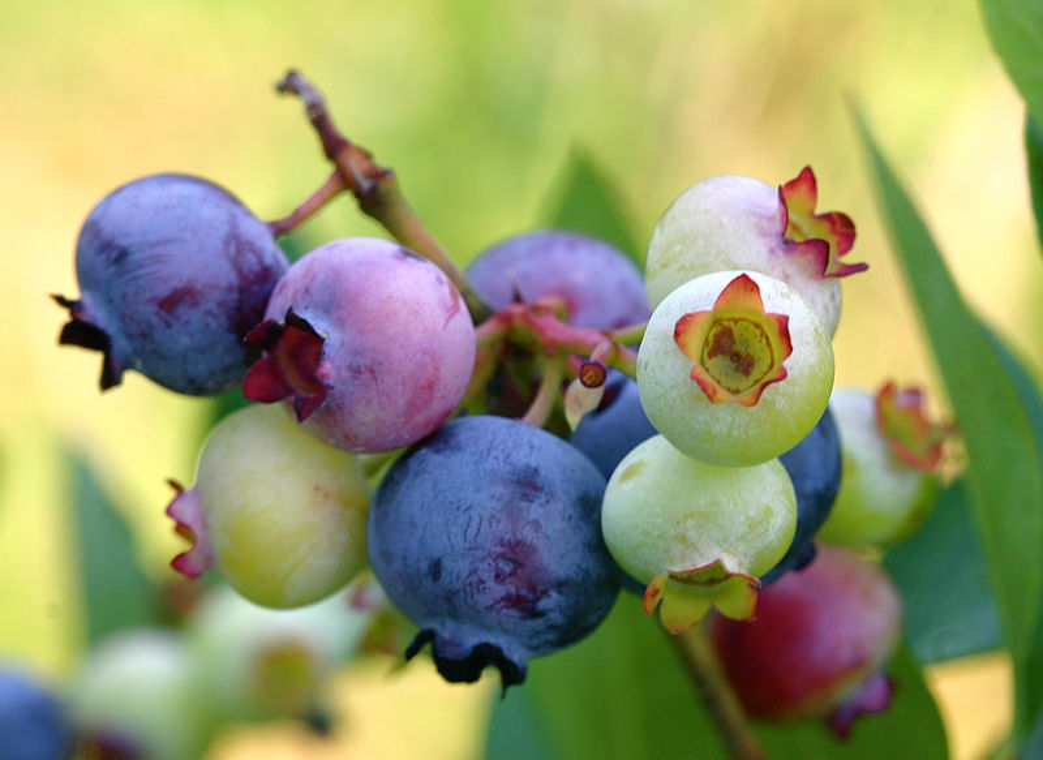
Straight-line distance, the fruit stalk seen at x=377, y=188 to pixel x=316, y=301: 11 mm.
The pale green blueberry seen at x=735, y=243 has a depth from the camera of 96 mm.
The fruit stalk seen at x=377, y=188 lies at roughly 105 mm from the camera.
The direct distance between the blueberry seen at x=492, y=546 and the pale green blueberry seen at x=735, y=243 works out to 21 mm.
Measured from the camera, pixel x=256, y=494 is 102 mm away.
